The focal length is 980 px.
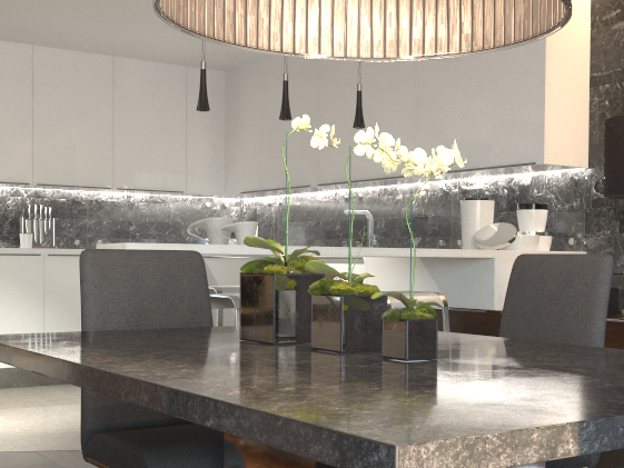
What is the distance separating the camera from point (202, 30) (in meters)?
2.11

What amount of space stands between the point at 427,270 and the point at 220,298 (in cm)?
176

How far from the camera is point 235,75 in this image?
8.19 metres

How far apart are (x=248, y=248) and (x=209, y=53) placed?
3.72 meters

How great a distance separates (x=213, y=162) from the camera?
8.25 m

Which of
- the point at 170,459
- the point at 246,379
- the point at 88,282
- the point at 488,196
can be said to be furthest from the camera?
the point at 488,196

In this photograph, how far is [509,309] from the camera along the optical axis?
110 inches

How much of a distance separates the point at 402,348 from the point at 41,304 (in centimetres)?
587

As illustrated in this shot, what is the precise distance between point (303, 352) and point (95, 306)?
39.2 inches

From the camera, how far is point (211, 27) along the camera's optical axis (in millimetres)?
2076

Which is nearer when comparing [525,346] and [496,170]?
[525,346]

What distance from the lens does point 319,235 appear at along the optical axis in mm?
7664

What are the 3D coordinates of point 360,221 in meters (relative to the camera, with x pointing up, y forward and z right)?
(0.09, 7.20, 0.36)

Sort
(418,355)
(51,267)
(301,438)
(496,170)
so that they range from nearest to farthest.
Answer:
(301,438), (418,355), (496,170), (51,267)

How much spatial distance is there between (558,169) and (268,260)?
3.72 meters

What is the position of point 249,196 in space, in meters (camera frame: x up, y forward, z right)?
(0.31, 8.33, -0.51)

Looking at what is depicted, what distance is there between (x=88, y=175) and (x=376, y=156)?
235 inches

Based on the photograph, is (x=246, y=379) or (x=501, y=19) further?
(x=501, y=19)

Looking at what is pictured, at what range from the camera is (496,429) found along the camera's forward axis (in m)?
1.03

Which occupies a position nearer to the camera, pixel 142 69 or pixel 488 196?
pixel 488 196

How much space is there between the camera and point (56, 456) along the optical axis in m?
4.68

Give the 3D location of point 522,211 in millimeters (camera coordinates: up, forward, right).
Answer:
(127, 5487, 1193)

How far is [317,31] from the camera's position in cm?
209
